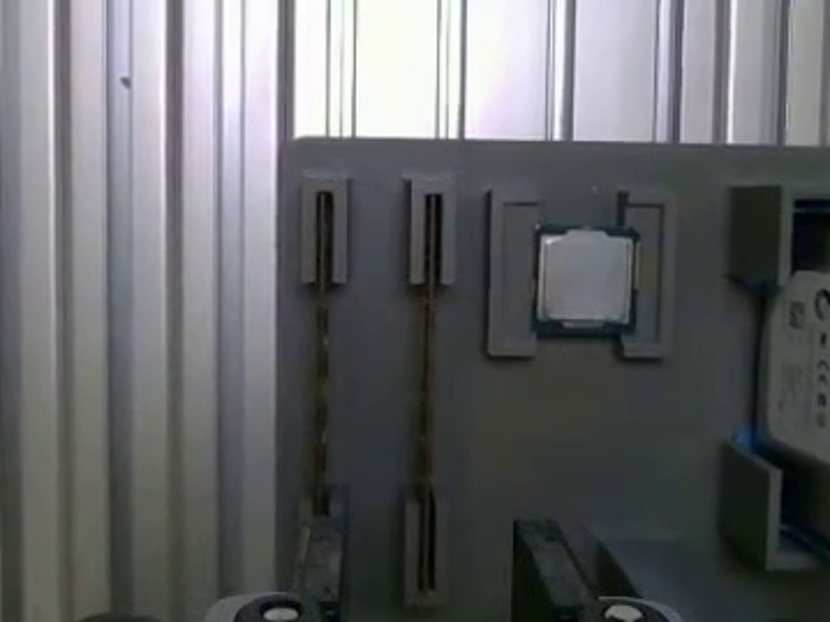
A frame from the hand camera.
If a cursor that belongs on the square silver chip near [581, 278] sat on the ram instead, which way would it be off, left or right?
left
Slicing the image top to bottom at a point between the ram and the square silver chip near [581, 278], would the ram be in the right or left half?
left
